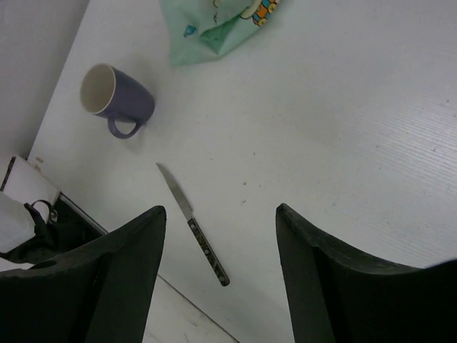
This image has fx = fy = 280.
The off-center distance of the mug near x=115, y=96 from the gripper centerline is 17 cm left.
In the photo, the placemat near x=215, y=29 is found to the left of the gripper.
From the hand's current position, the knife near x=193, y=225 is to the left.
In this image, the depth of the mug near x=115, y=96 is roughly 42 cm.
